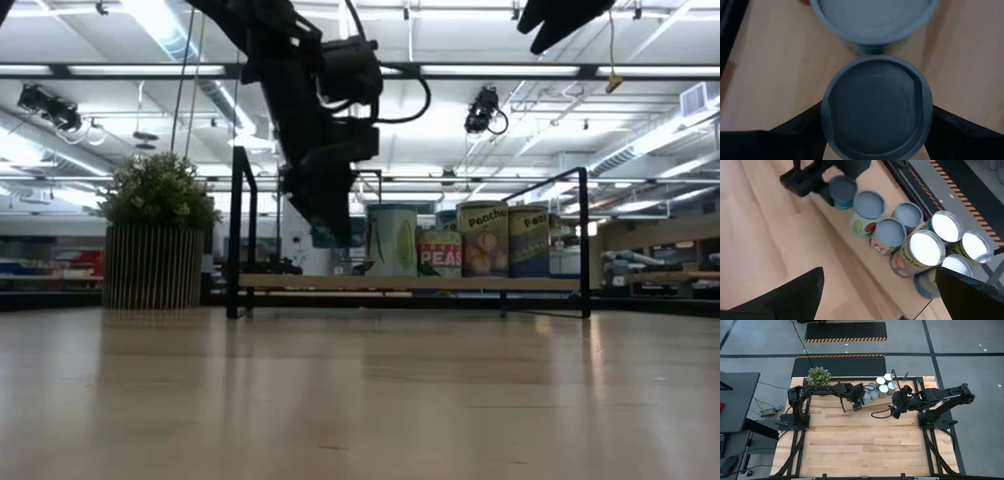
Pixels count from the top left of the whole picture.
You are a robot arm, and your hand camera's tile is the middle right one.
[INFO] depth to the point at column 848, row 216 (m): 0.40
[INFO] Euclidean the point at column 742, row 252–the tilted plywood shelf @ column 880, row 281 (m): 0.30
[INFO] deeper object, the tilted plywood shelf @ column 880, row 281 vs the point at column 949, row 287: tilted plywood shelf @ column 880, row 281
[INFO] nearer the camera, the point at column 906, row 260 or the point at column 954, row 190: point at column 906, row 260
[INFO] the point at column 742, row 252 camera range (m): 0.37
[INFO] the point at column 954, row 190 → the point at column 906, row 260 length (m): 1.89
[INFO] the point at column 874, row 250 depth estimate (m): 0.37
